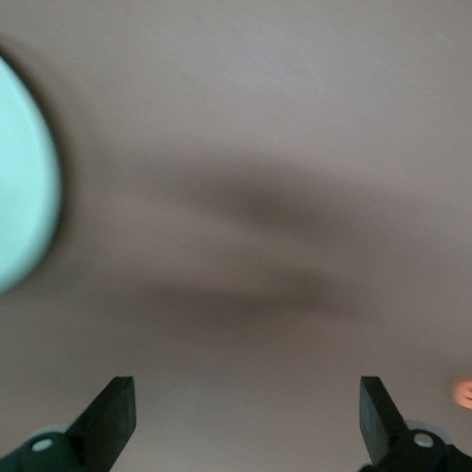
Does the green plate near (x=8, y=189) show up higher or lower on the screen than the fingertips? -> higher
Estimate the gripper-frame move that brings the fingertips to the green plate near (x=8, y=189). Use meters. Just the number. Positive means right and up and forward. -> [-0.176, 0.089, 0.109]
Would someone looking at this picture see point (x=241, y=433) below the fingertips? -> yes
